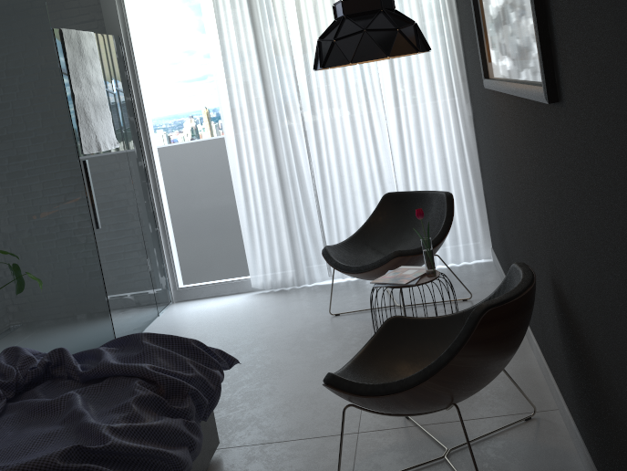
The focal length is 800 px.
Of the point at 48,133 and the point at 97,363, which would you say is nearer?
the point at 97,363

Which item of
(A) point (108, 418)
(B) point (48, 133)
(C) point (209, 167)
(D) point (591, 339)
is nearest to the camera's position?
(D) point (591, 339)

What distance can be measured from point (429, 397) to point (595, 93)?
4.39 feet

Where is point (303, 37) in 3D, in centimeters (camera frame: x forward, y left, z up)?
(577, 7, 144)

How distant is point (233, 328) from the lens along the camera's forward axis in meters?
5.44

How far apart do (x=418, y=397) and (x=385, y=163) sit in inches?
132

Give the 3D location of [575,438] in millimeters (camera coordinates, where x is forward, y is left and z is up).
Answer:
(3035, -974, -751)

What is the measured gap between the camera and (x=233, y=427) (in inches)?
151

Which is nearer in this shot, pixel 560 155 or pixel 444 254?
pixel 560 155

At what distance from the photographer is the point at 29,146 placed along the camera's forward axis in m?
5.05

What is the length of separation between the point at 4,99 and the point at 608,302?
13.5ft

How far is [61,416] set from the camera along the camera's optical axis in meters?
2.80

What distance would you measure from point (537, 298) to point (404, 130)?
2533 millimetres

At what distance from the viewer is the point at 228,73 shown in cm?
590

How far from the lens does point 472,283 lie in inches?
216

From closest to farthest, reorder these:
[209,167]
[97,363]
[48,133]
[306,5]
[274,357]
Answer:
[97,363] < [274,357] < [48,133] < [306,5] < [209,167]

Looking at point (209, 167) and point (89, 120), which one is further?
point (209, 167)

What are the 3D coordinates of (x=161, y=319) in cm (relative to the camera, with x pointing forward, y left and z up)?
(600, 111, -61)

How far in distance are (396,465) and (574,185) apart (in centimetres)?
145

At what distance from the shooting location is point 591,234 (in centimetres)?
213

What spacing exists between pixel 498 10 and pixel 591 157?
59.5 inches

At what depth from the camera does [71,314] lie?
5241 millimetres

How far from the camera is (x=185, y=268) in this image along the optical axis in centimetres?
642
